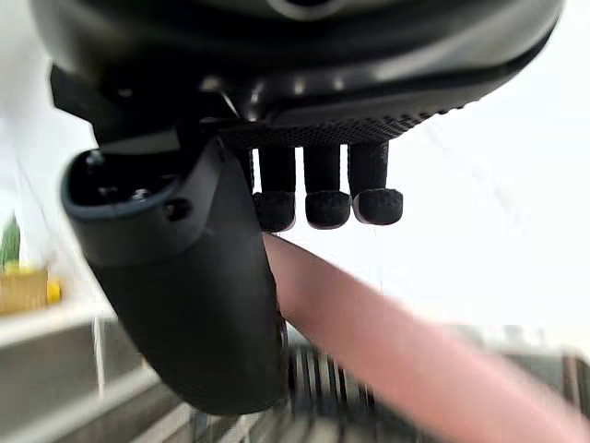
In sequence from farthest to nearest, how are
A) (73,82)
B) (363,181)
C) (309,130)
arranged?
(363,181)
(309,130)
(73,82)

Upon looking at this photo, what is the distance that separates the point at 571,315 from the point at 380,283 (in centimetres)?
21.5

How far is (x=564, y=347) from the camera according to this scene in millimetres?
249

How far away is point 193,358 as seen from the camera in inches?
2.40

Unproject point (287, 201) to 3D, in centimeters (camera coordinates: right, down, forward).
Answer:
(-0.6, -1.0, 12.1)

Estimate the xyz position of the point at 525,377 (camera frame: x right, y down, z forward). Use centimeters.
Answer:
(17.7, 11.9, 21.7)

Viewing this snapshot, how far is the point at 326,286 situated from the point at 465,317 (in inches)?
13.86

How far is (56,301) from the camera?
2.577 ft

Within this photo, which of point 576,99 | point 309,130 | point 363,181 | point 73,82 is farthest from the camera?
point 576,99

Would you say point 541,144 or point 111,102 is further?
point 541,144

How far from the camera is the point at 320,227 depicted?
0.125m

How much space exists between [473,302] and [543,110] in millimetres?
247

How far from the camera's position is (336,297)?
8.9cm

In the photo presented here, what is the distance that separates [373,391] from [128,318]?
0.075 meters

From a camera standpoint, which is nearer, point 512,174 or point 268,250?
point 268,250

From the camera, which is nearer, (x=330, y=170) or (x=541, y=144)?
(x=330, y=170)

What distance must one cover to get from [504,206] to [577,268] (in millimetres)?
101

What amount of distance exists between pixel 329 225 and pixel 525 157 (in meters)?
0.347

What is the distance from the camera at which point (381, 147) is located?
0.374 ft

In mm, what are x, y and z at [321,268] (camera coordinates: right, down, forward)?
(7, 15, 97)

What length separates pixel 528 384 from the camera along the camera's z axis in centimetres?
20.8

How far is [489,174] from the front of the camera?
0.353 metres

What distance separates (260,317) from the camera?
65 mm
